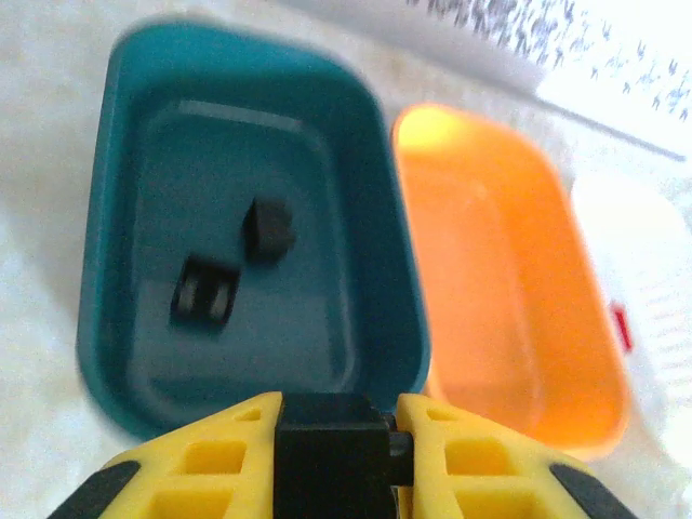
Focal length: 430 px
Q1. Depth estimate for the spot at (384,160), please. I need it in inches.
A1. 10.7 inches

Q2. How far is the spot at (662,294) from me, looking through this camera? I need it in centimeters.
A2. 41.4 centimeters

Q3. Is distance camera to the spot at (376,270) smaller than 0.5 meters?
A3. yes

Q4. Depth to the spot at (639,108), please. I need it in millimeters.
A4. 567 millimeters

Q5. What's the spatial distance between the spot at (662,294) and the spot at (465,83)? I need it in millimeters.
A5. 298 millimeters

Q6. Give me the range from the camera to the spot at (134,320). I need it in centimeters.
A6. 23.1 centimeters

